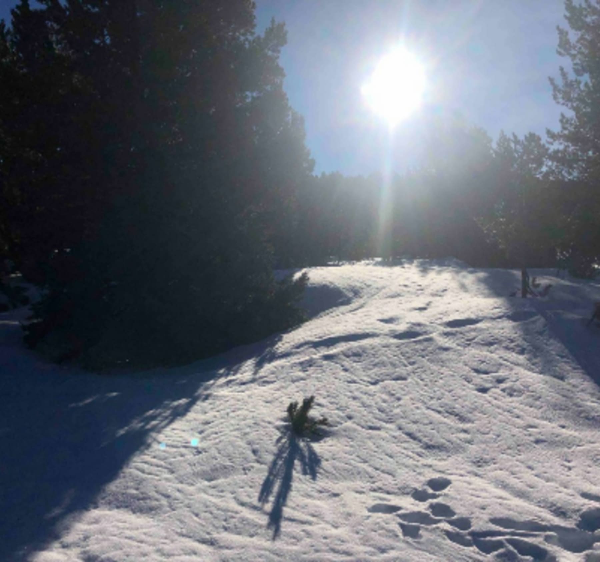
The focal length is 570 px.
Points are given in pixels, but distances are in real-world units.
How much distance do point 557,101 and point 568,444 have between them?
8.26 meters

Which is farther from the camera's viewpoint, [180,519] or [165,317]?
[165,317]

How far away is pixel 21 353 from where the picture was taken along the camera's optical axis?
10383 mm

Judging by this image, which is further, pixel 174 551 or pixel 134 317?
pixel 134 317

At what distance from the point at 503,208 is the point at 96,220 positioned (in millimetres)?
10398

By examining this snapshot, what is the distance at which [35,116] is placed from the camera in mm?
10180

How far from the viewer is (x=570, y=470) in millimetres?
4824

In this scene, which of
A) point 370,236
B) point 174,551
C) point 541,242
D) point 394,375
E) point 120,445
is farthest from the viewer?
point 370,236

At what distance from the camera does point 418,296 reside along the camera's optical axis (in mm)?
11703

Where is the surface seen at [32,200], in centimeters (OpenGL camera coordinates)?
(-516, 155, -1091)

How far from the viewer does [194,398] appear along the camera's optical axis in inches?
279

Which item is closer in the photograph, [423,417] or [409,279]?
[423,417]

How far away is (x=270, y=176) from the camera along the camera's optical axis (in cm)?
1102

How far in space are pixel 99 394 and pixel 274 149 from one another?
19.2ft

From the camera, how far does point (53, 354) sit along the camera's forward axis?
34.9ft

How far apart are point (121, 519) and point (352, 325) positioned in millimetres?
6038

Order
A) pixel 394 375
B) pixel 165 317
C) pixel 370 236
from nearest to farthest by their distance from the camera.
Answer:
pixel 394 375 → pixel 165 317 → pixel 370 236

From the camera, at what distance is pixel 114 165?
1011cm

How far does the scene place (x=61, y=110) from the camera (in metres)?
10.3

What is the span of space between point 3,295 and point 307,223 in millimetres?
13186

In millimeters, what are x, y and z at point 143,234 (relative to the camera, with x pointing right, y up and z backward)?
(-2768, 821, -9984)

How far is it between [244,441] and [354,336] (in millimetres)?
3707

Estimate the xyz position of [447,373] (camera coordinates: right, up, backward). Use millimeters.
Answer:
(1816, -1146, -6980)
